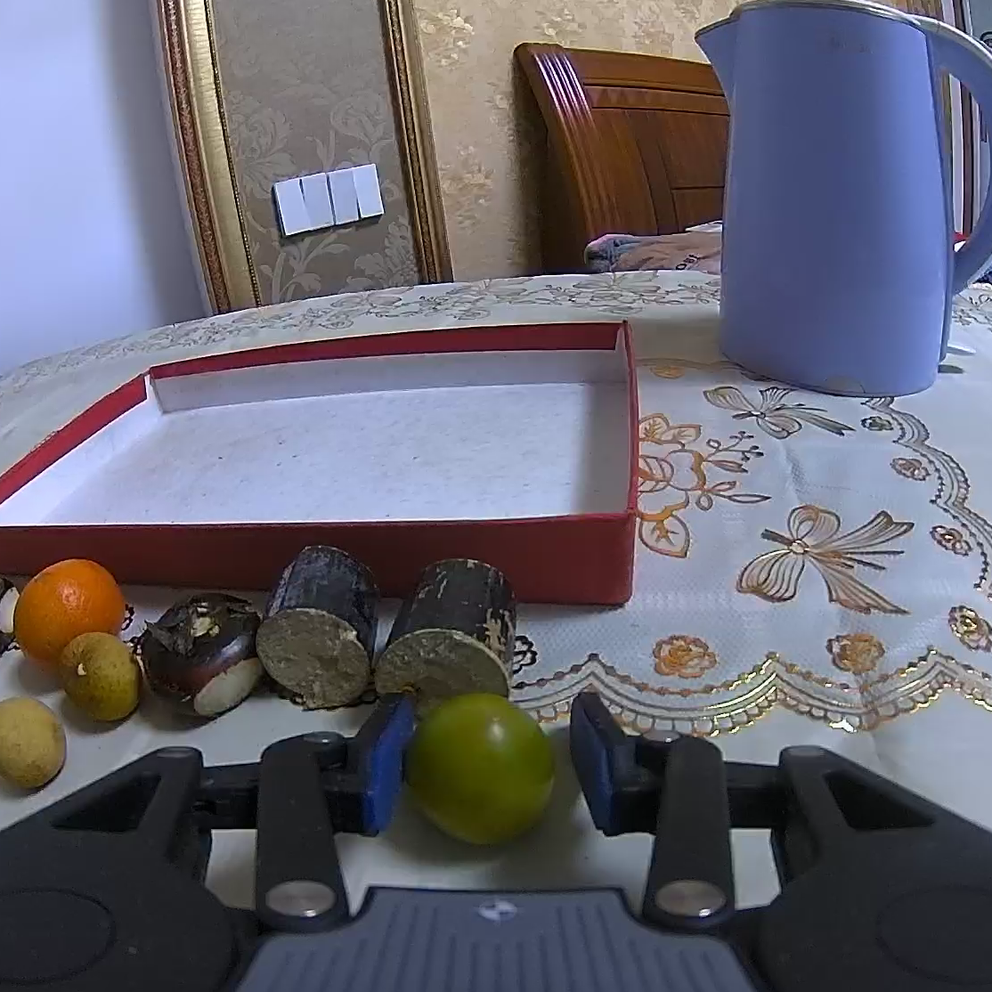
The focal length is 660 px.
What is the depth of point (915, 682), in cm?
15.8
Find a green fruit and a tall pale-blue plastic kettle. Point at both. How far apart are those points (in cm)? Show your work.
Green fruit: pixel (476, 760), depth ≈ 11.8 cm
Tall pale-blue plastic kettle: pixel (842, 269), depth ≈ 29.5 cm
Gap across the image ≈ 26.5 cm
Depth gap = 29.5 − 11.8 = 17.7 cm
Straight-line distance = √(gap across the image² + depth gap²) = √(26.5² + 17.7²) = 31.9 cm
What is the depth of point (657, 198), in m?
1.153
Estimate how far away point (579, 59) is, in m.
1.007
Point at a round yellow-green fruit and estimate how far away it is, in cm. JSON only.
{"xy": [101, 675], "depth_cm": 17.3}
